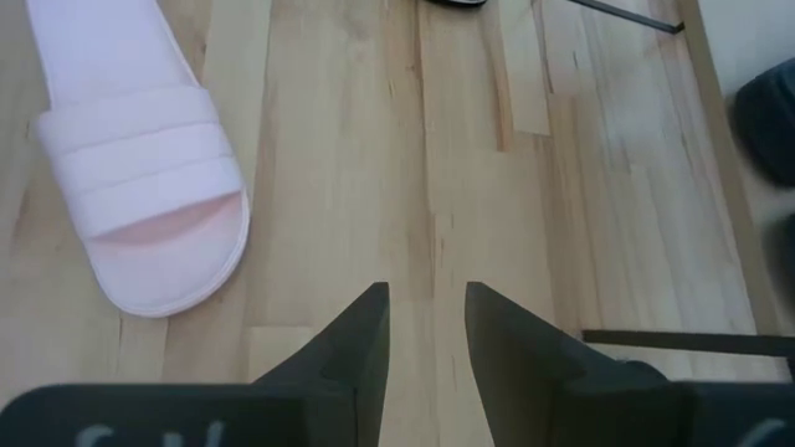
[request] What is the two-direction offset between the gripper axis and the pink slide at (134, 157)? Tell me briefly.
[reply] Shift it 6.3 in left and 0.5 in up.
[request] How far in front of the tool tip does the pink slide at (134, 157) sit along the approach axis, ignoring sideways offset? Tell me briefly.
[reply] That'd be 5.2 in.
